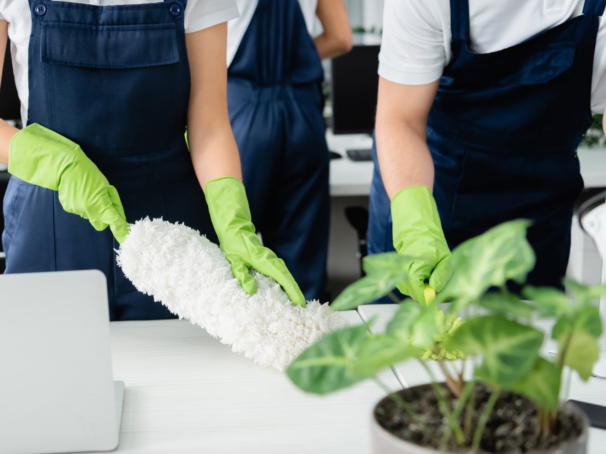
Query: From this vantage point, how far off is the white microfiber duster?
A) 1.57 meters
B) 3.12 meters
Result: A)
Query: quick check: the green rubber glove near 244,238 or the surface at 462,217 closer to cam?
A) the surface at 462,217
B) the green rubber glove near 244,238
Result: B)
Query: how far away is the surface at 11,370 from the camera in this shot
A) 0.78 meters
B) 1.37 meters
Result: B)
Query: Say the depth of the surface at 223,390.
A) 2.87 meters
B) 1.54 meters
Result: B)
